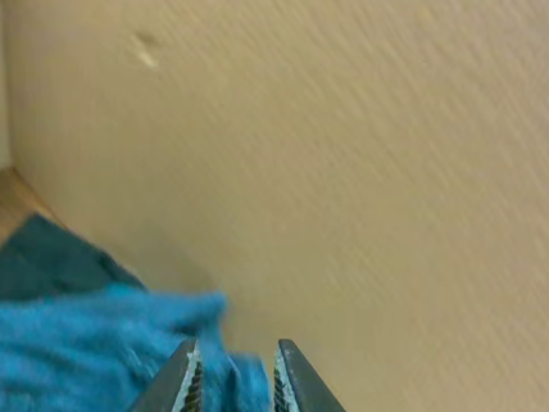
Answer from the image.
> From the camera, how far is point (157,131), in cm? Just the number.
27.1
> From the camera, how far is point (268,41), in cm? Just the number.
19.3
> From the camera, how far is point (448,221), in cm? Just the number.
17.9
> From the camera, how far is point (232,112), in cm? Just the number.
22.4
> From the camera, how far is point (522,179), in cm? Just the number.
15.6
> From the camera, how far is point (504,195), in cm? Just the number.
16.2
